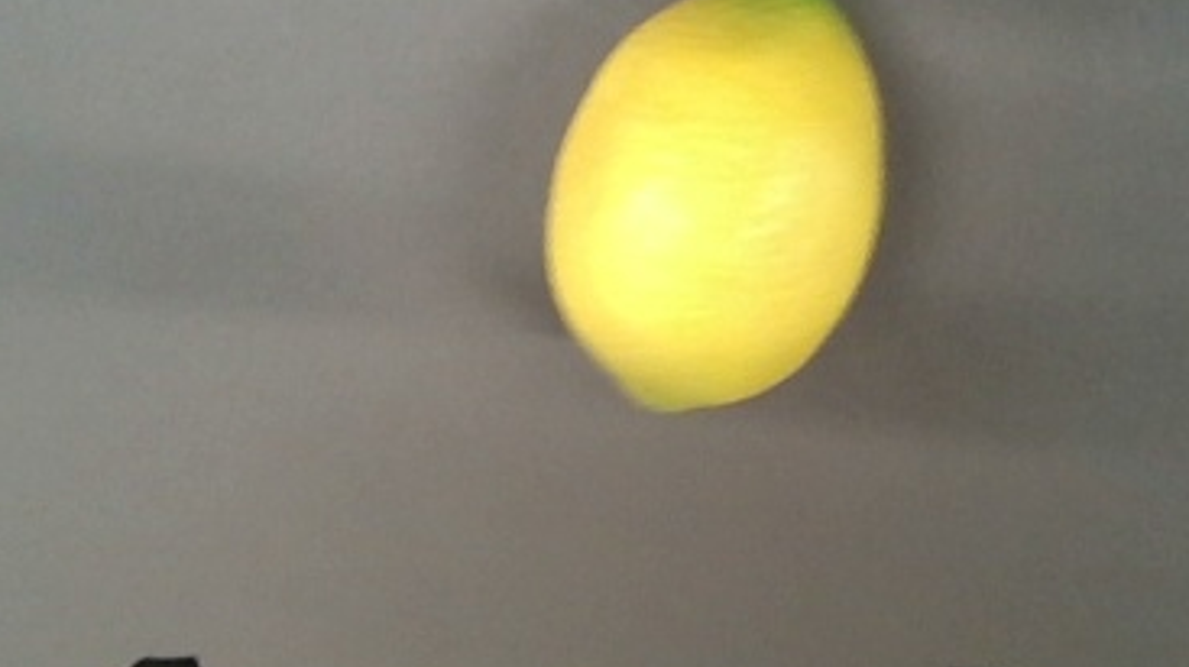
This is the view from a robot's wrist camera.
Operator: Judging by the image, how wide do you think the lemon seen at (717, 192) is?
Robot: 69 millimetres
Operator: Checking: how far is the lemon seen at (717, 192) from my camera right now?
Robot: 210 millimetres
